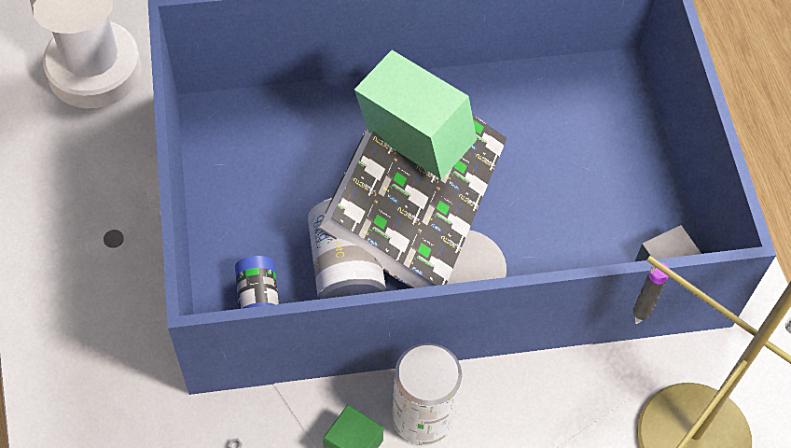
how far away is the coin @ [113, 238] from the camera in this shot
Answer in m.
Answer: Around 1.4 m.
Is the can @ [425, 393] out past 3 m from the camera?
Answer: No.
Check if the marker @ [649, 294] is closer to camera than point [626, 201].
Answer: Yes.
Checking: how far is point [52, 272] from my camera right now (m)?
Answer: Around 1.4 m.
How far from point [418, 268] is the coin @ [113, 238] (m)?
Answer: Around 0.4 m.
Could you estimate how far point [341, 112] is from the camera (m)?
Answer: Around 1.5 m.
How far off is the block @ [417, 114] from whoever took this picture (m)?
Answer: Around 1.3 m.
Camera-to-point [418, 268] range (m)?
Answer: Around 1.3 m.
